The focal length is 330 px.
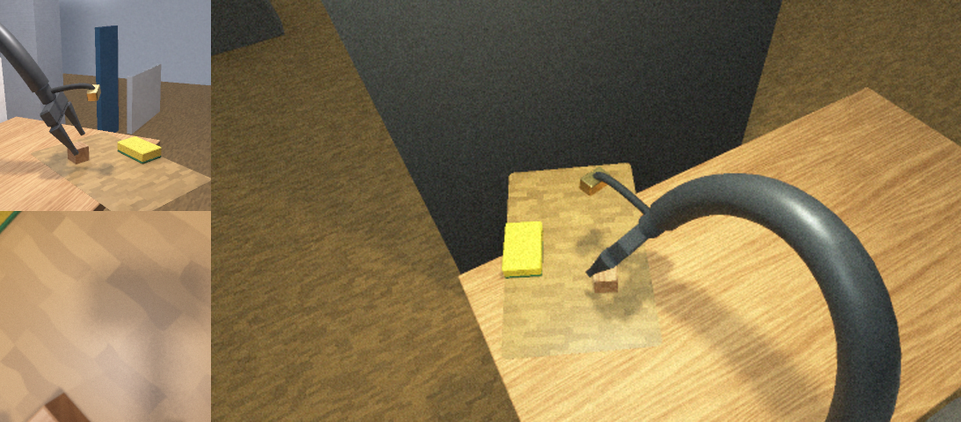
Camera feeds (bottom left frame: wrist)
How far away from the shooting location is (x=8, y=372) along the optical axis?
7.81 inches

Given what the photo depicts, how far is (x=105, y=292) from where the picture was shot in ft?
0.65

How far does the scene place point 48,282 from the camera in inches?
7.91

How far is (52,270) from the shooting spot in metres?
0.20

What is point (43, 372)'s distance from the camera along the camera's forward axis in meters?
0.20

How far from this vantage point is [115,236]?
0.653 ft

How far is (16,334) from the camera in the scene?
0.20m

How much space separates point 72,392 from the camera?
19.4cm

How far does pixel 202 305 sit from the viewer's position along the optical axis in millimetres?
191
